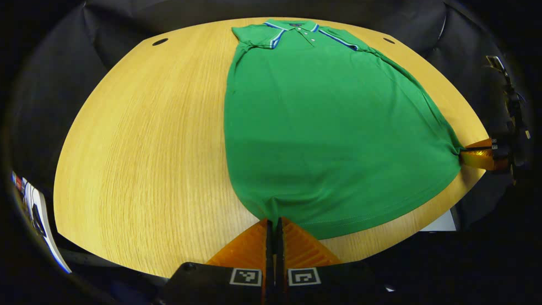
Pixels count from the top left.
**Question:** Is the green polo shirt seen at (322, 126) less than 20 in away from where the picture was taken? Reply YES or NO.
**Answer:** YES

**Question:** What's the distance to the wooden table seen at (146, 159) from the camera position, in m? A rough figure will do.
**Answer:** Its depth is about 0.17 m.

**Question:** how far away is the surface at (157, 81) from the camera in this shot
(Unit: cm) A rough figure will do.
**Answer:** Depth: 25 cm.

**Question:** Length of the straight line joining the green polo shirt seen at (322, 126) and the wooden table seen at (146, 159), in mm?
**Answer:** Somewhere around 214 mm.

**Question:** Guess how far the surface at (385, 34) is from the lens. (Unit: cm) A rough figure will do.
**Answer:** Roughly 48 cm from the viewpoint.

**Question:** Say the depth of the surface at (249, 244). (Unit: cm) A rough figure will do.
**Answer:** It's 10 cm away.

